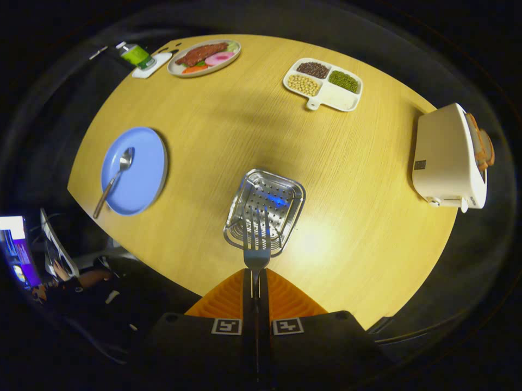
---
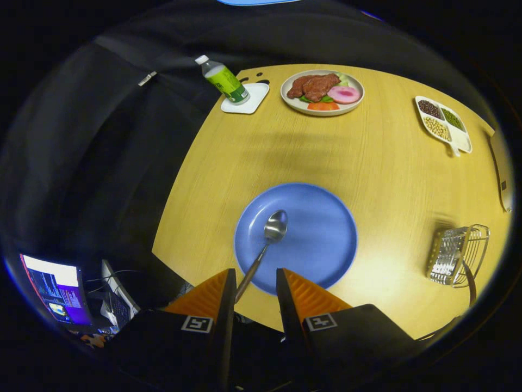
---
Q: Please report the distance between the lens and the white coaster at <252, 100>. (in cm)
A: Around 44.5 centimetres
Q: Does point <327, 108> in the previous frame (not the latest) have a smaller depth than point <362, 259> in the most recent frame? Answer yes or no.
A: No
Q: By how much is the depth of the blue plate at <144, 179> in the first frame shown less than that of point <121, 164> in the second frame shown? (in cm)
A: 29.4 centimetres
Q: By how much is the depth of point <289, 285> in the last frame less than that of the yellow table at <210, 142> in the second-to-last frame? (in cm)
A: 19.9 centimetres
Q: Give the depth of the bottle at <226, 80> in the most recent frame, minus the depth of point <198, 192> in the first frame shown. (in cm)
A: 5.3 centimetres
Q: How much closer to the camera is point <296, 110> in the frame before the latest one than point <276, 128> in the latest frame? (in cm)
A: 9.9 centimetres
